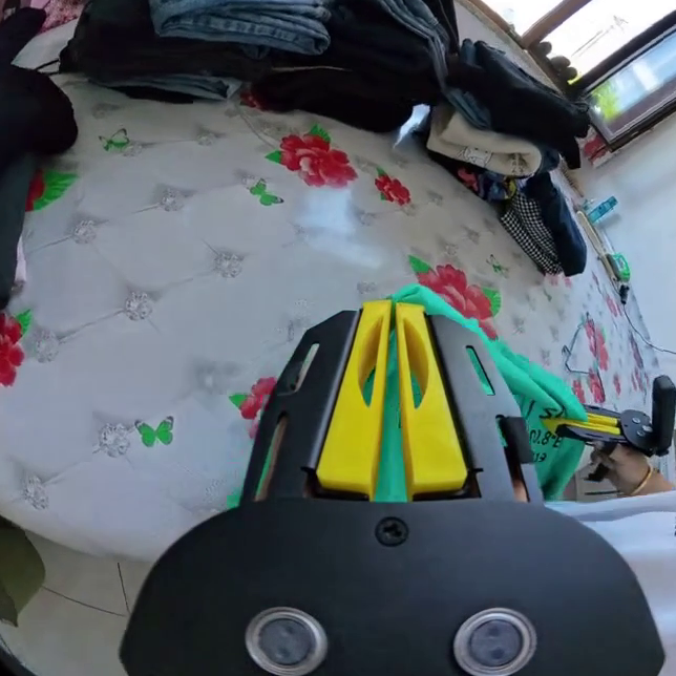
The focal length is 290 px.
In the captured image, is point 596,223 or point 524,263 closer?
point 524,263

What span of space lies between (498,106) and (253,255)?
69.4 cm

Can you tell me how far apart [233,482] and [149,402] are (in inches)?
5.62

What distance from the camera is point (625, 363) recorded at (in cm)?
113.4

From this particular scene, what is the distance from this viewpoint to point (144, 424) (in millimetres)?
328

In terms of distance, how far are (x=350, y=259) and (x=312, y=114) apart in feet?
1.422

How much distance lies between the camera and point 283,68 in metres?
0.527

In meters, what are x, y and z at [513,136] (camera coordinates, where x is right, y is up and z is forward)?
(0.464, 0.552, 0.587)

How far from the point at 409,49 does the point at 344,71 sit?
0.551ft

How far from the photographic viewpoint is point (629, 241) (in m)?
1.505

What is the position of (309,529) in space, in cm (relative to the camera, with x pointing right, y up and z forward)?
(-0.7, -3.8, 5.3)

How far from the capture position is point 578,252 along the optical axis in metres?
0.750

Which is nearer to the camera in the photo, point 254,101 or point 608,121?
point 254,101

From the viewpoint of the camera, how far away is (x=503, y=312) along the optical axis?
27.57 inches

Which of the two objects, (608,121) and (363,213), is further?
(608,121)

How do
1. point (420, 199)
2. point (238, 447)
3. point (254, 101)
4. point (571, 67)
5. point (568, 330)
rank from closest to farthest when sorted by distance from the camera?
1. point (238, 447)
2. point (254, 101)
3. point (420, 199)
4. point (568, 330)
5. point (571, 67)

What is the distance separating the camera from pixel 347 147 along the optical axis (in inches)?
25.06

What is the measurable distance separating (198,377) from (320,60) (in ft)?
2.357

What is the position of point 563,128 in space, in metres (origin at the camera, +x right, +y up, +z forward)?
(0.588, 0.565, 0.505)

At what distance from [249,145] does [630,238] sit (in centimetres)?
273.2

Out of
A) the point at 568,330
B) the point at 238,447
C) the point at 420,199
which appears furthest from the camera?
the point at 568,330

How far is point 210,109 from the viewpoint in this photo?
0.493m

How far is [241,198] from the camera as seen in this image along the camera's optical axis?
0.475 m
